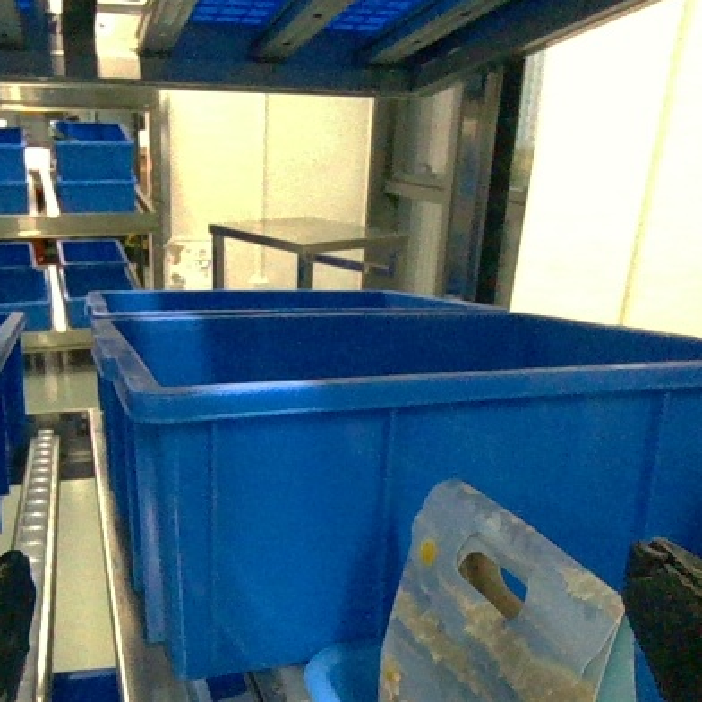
1. lateral delta fingertips to the floral bag at 505,699
Reply in plain English.
To be in line with the floral bag at 505,699, the fingertips should slide 76 millimeters to the right.
2. For the tool to point directly at the floral bag at 505,699, does it move up or down in the camera picture? Reply in plain English.
For the jaws to point directly at the floral bag at 505,699, the camera frame direction is down.
3. Estimate the distance from the camera to the floral bag at 505,699. Reply in plain English.
Along the camera's viewing axis, the floral bag at 505,699 is 264 millimeters out.
